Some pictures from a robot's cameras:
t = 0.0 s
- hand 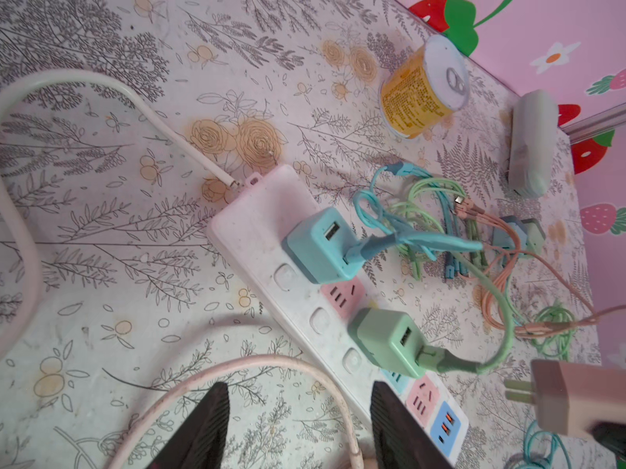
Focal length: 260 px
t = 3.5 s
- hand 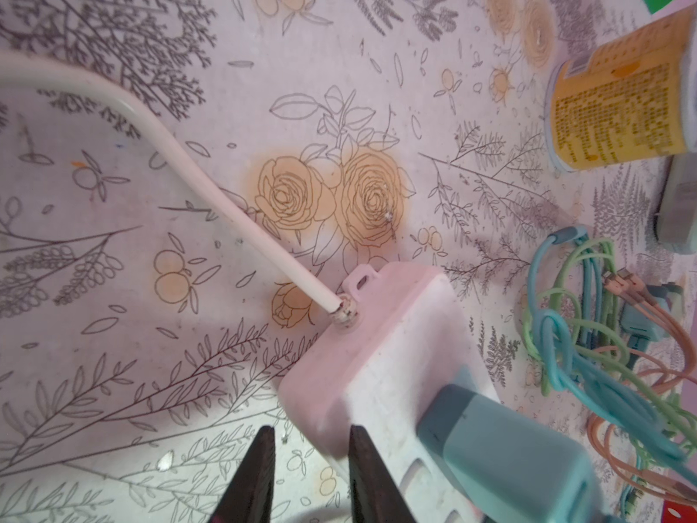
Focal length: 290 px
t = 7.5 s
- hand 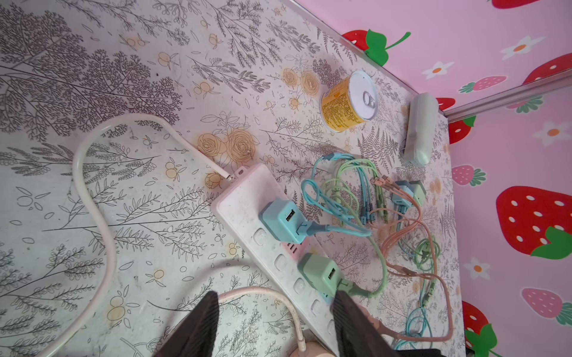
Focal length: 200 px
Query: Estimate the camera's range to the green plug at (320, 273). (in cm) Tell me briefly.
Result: 22.3 cm or so.
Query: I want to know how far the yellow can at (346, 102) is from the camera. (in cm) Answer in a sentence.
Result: The yellow can at (346, 102) sits about 30.2 cm away.
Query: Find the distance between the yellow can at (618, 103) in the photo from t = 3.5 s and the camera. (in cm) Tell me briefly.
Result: Depth: 19.6 cm.
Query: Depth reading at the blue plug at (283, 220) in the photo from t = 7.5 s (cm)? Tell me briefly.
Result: 19.7 cm from the camera.
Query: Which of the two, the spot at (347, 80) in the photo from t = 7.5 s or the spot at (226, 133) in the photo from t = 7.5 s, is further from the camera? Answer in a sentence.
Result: The spot at (347, 80) in the photo from t = 7.5 s is the farther one.
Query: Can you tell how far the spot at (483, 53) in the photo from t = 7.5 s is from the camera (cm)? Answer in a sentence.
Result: The camera is 46.7 cm from the spot at (483, 53) in the photo from t = 7.5 s.
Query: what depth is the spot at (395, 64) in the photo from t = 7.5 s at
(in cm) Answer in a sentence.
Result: I'd estimate 50.0 cm.
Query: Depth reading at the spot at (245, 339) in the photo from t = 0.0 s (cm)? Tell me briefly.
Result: Around 19.5 cm.
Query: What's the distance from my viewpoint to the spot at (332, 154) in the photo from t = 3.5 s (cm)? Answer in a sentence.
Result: The camera is 12.3 cm from the spot at (332, 154) in the photo from t = 3.5 s.
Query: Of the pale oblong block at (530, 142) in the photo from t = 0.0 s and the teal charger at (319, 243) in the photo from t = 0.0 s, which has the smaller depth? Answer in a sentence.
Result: The teal charger is in front.
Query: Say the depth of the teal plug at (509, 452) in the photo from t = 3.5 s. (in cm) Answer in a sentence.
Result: It's 9.6 cm away.
